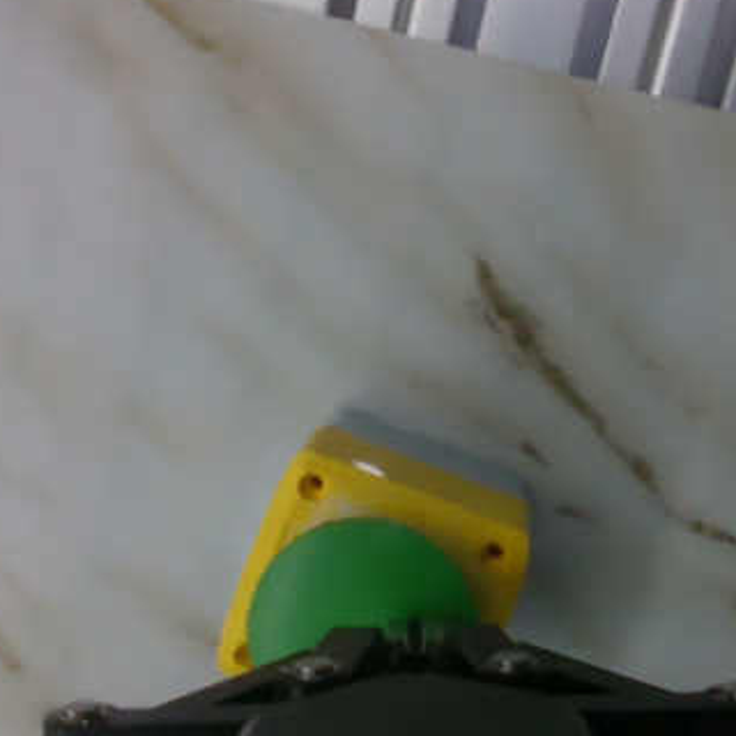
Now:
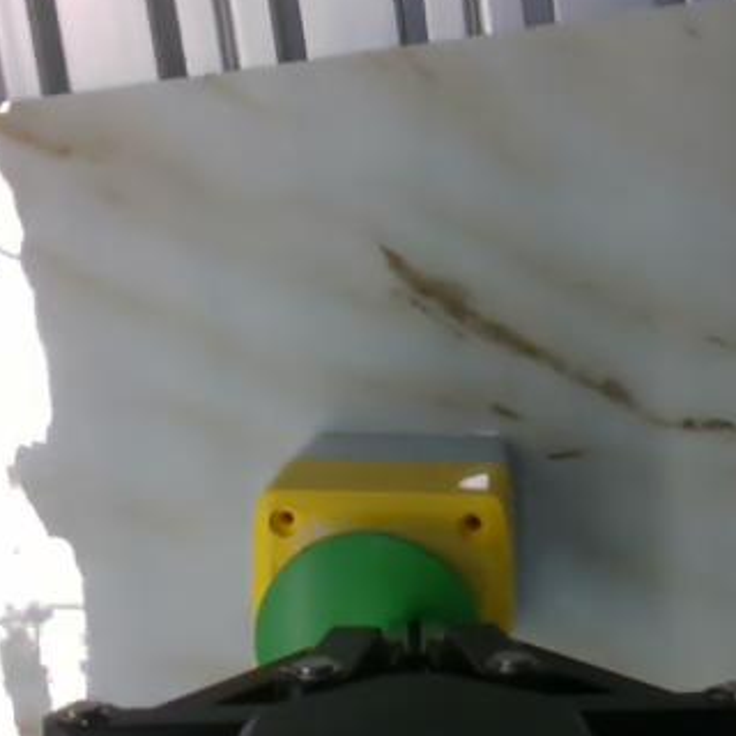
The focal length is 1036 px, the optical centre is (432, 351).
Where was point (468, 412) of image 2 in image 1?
[497, 440]
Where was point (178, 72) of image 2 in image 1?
[344, 12]
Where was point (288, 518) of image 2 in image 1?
[317, 483]
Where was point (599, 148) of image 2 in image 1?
[716, 242]
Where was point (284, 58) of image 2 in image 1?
[454, 40]
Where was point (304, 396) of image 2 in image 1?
[347, 368]
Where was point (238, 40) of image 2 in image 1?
[417, 7]
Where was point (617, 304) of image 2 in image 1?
[676, 392]
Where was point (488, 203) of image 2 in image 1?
[594, 253]
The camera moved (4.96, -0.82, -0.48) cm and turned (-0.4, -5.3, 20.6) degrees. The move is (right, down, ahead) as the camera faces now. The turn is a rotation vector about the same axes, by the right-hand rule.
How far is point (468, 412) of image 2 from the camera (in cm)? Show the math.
In image 1: (497, 440)
Lens distortion: small
Without the rotation = (497, 440) rotated by (0.4, 5.3, -20.6) degrees = (618, 388)
Parallax in x = 618 - 468 = 150 px
Pixels from centre = 618 - 432 = 186 px
Depth = (focal length * move right - pixels from centre * move ahead) / parallax = (1036 * 4.96 - 186 * (-0.48)) / 150 = (5138.56 - (-89.28)) / 150 = 5227.84 / 150 = 34.9 cm
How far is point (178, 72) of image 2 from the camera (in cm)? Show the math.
In image 1: (344, 12)
Lens distortion: small
Without the rotation = (344, 12) rotated by (0.4, 5.3, -20.6) degrees = (324, 43)
Parallax in x = 324 - 178 = 146 px
Pixels from centre = 324 - 432 = -108 px
Depth = (focal length * move right - pixels from centre * move ahead) / parallax = (1036 * 4.96 - (-108) * (-0.48)) / 146 = (5138.56 - 51.84) / 146 = 5086.72 / 146 = 34.8 cm
